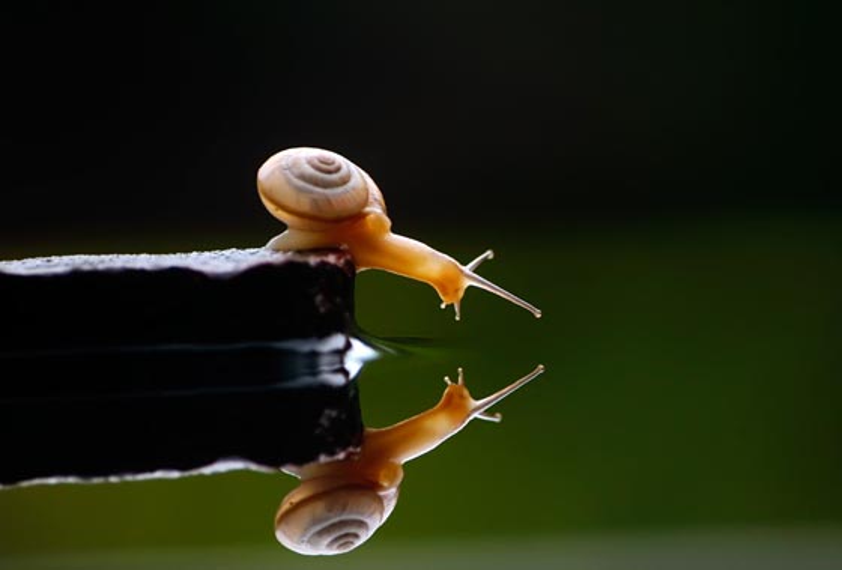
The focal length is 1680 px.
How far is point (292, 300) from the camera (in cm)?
16.1
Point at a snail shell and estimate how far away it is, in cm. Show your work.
Pixel: (314, 188)
Edge pixels: (257, 181), (382, 197)
Span in the image = √((382 − 257)² + (197 − 181)²) = 126 px
Actual span ≈ 1.2 cm
Depth = focal length × actual span / span in the image = 1680 × 1.2 / 126 = 16.0 cm
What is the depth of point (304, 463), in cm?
13.0
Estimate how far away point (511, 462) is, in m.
0.135
